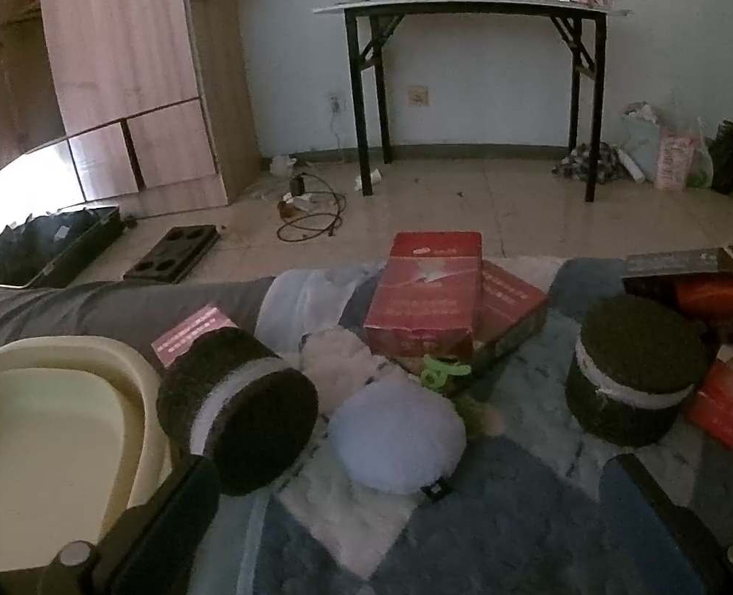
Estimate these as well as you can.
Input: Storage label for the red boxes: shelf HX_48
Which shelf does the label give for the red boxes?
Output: The label gives shelf HX_48.
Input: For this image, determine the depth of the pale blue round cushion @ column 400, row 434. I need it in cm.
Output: Approx. 20.7 cm.
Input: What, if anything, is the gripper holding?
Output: The gripper is not holding anything.
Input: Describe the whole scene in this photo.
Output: A quilted cover in blue, grey and pale patches holds red boxes, two dark cylinders with light bands, a pale round plush-looking object and a cream plastic basin. Behind it is a tiled floor with a coiled black cable, an open black case and some bags. A wooden cabinet and a table with black legs stand near the wall.
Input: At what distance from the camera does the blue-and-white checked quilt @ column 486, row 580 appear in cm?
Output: Approx. 17.0 cm.
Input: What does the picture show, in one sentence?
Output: It shows a gripper's view of assorted items on a patchwork-style quilt in a room with a cabinet and a table.
